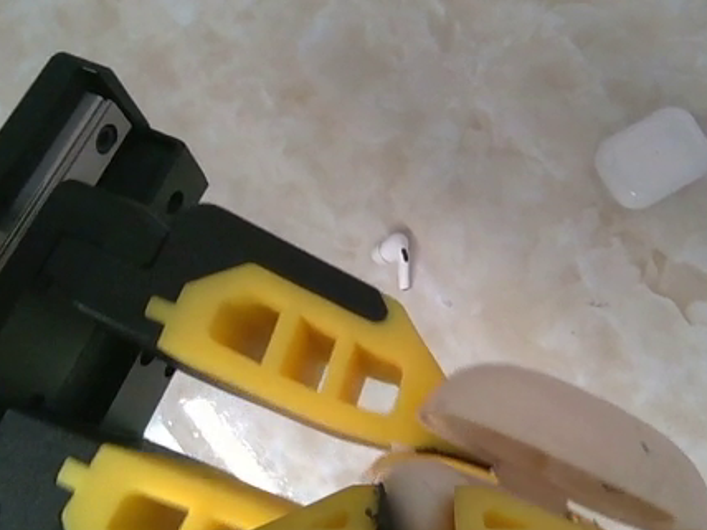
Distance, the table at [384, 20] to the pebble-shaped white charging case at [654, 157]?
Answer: 189 millimeters.
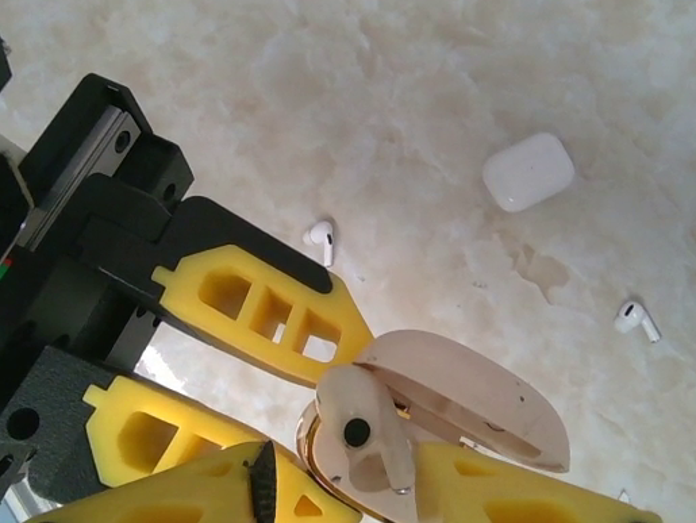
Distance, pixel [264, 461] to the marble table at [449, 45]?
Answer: 395 millimeters.
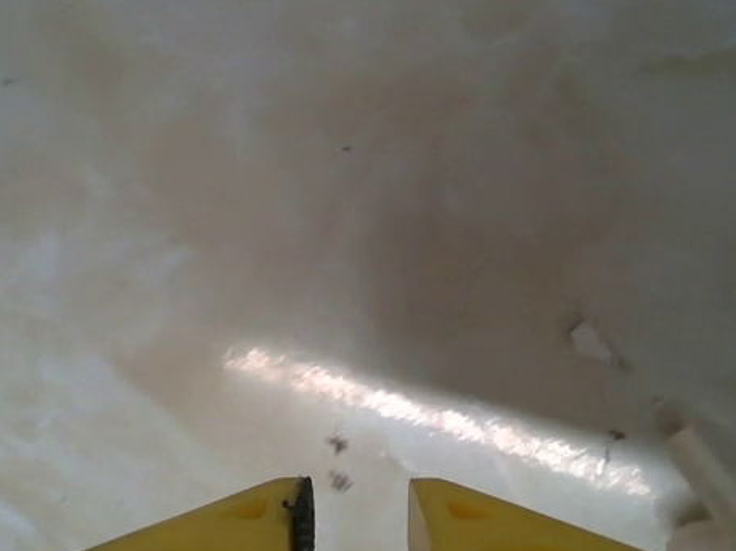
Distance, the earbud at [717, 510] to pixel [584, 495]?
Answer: 21 millimeters.
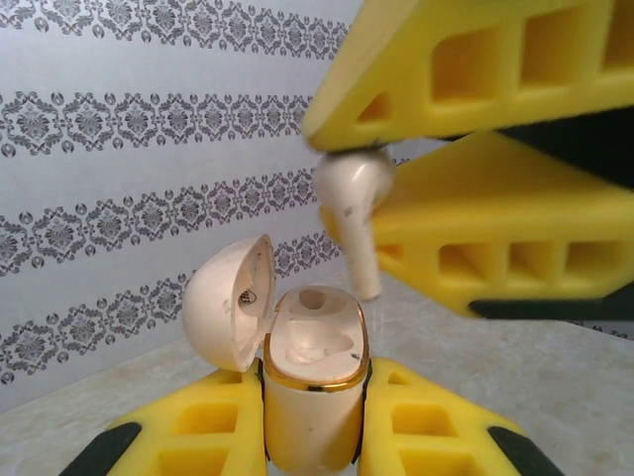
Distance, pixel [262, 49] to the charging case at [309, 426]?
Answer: 679 millimeters.
